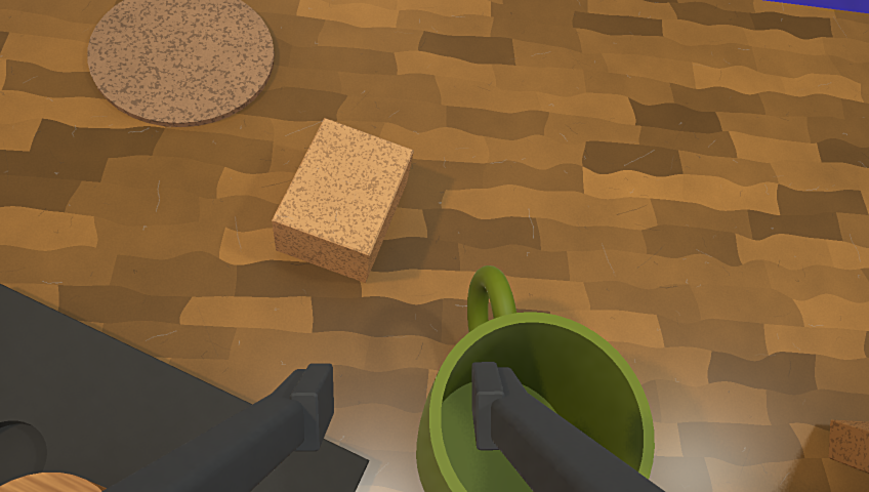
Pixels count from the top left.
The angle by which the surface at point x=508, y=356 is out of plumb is 4 deg.
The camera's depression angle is 63 deg.
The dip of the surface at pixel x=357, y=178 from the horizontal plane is 0 deg.
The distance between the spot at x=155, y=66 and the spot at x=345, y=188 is 143 mm.
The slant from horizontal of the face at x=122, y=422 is 0 deg.
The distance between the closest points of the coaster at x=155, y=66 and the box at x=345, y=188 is 52 mm.
